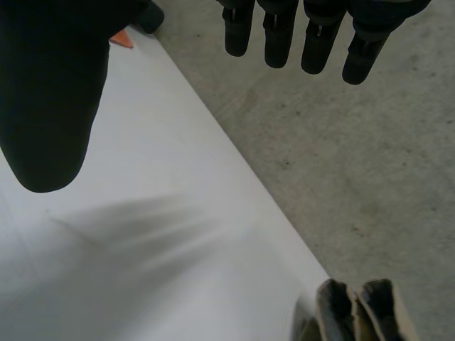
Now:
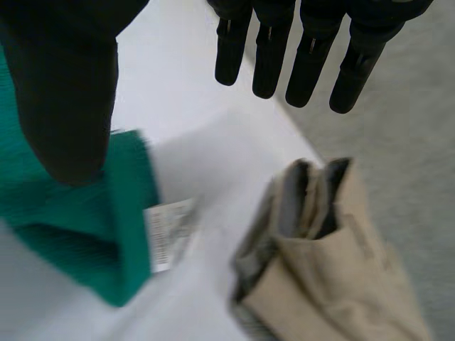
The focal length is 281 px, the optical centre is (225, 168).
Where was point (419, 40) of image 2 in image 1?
[412, 172]
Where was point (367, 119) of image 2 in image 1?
[375, 239]
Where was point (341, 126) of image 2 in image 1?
[351, 246]
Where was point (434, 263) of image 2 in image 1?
out of view
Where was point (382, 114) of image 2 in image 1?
[390, 235]
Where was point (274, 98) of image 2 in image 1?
[283, 215]
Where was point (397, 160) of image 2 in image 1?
[411, 283]
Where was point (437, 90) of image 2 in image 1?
[437, 215]
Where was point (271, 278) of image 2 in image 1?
out of view
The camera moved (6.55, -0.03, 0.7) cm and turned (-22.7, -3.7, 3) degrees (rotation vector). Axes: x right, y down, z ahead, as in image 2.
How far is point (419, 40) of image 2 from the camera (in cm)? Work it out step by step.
Match in image 1: (412, 172)
Lens distortion: small
Without the rotation = (412, 172) rotated by (22.7, 3.7, -3) degrees = (455, 40)
Parallax in x = 455 - 419 = 36 px
Pixels from centre = 455 - 225 = 230 px
Depth = (focal length * move right - pixels from centre * move ahead) / parallax = (281 * 6.55 - 230 * 0.7) / 36 = (1840.55 - 161) / 36 = 1679.55 / 36 = 46.7 cm
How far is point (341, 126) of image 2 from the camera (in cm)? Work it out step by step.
Match in image 1: (351, 246)
Lens distortion: small
Without the rotation = (351, 246) rotated by (22.7, 3.7, -3) degrees = (371, 126)
Parallax in x = 371 - 341 = 30 px
Pixels from centre = 371 - 225 = 146 px
Depth = (focal length * move right - pixels from centre * move ahead) / parallax = (281 * 6.55 - 146 * 0.7) / 30 = (1840.55 - 102.2) / 30 = 1738.35 / 30 = 57.9 cm
